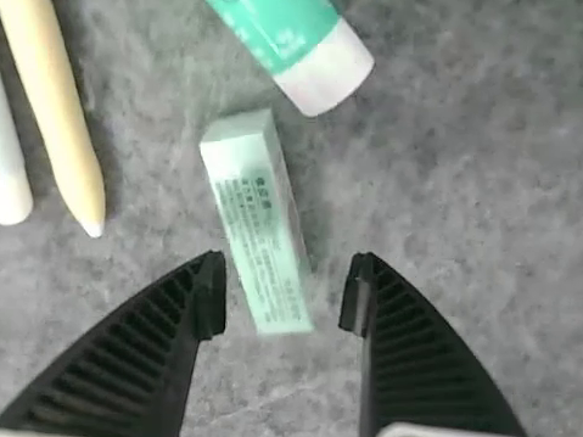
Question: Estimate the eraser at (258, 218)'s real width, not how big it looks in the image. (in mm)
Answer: 20 mm

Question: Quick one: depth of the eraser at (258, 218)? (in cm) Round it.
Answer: 14 cm

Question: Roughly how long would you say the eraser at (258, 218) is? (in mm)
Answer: 63 mm

